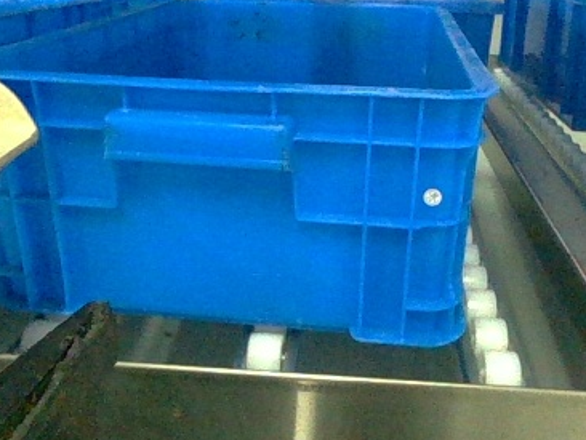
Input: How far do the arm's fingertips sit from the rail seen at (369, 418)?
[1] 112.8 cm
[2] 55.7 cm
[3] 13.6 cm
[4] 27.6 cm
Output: 4
